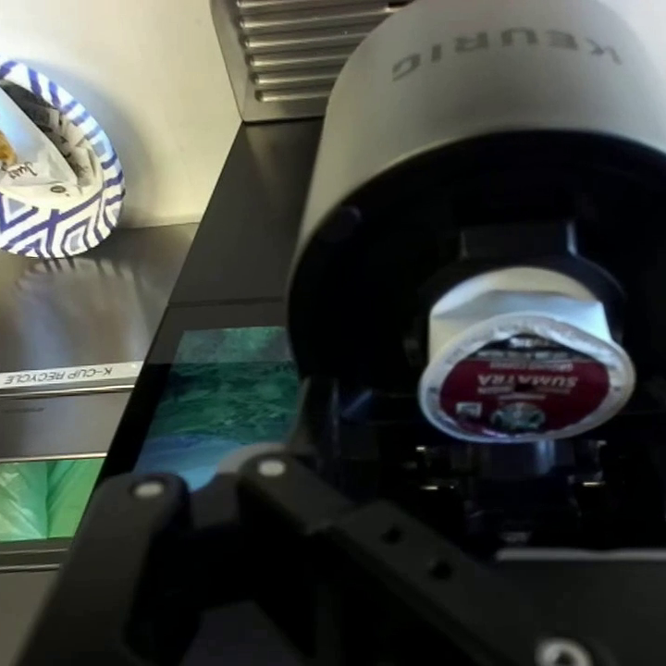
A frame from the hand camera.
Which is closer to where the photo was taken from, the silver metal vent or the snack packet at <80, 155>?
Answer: the silver metal vent
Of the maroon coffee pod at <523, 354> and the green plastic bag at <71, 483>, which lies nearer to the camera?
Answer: Should be the maroon coffee pod.
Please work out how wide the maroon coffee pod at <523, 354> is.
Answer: Probably around 0.044 metres.
